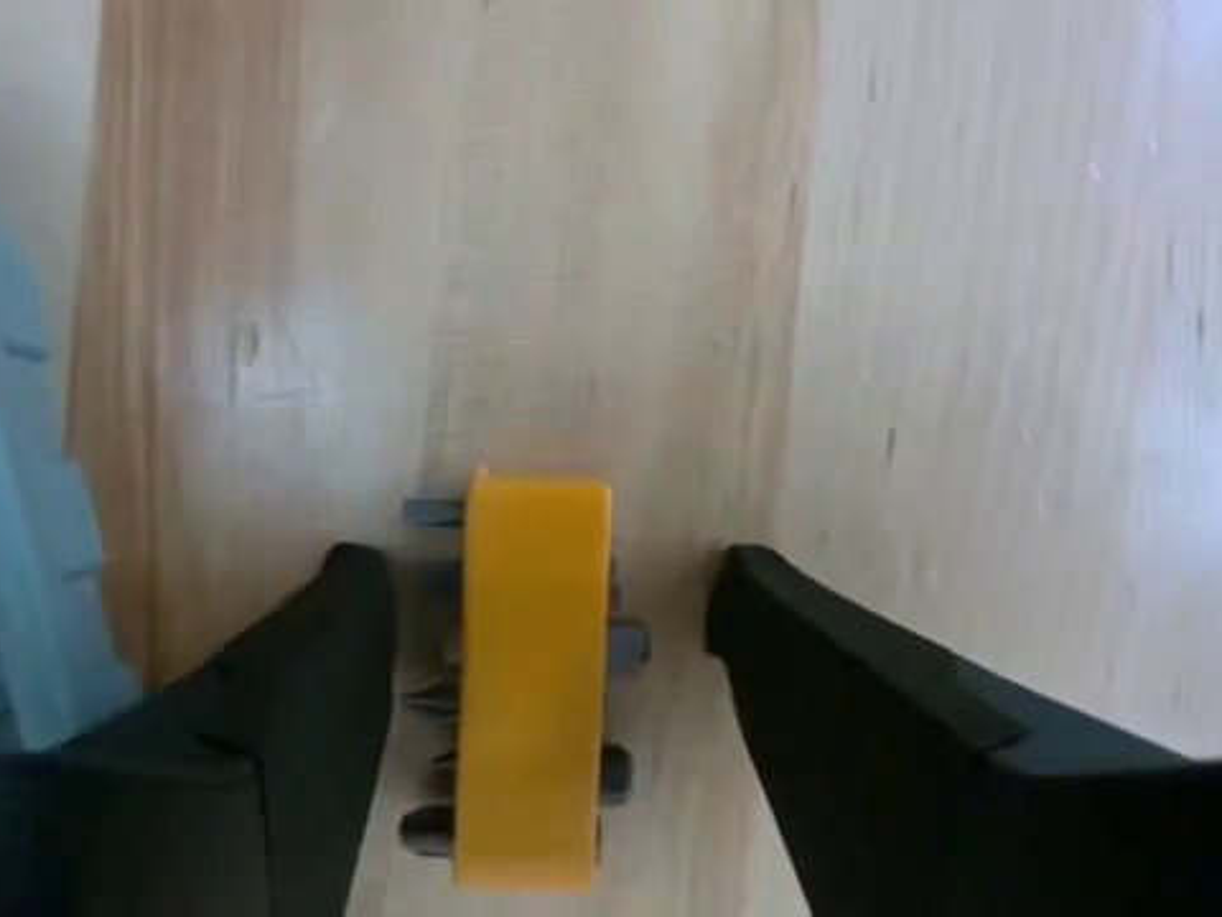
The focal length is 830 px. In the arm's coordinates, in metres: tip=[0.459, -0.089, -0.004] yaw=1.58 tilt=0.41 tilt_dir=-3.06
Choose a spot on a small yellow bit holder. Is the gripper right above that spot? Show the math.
Small yellow bit holder: pixel (530, 676)
Spot straight below the gripper: (588, 600)
Offset right in the picture ≈ -0.008 m
Offset up in the picture ≈ -0.007 m
Picture right, in the arm's axes = (cos(yaw), sin(yaw)) = (cos(1.58), sin(1.58)) = (-0.009, 1.000)
Picture up, in the arm's axes = (-sin(yaw), cos(yaw)) = (-1.000, -0.009)
Move = offset right × picture right + offset up × picture up = -0.008 × (-0.009, 1.000) + (-0.007) × (-1.000, -0.009) = (0.007, -0.008) m
New position = tip + move = (0.459, -0.089) + (0.007, -0.008) = (0.466, -0.097) m
Distance to move = √(0.007² + (-0.008)²) = 0.011 m
Lined up (within 0.02 m)? 0.011 < 0.02, so yes
